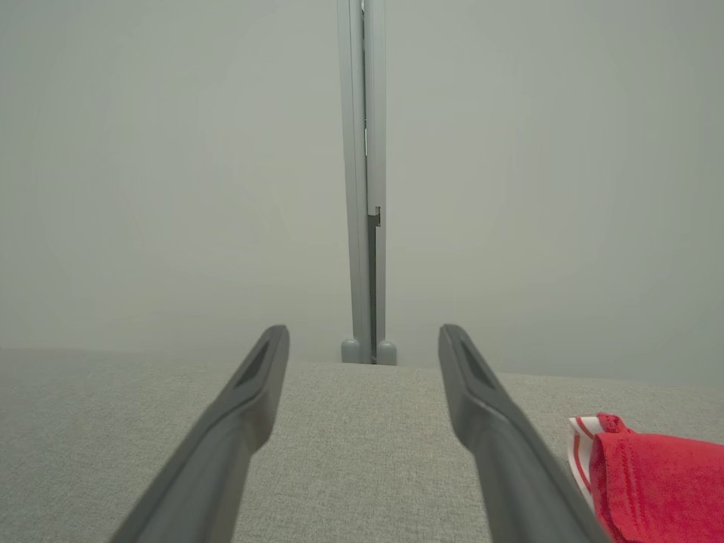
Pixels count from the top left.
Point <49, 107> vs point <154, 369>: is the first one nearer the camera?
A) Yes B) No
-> B
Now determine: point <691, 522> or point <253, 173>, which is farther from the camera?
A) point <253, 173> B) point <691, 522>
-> A
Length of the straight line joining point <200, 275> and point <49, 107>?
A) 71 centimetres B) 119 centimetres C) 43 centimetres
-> C
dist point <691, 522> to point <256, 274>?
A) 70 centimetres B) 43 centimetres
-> A
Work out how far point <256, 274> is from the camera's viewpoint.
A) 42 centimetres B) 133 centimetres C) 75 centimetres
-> C
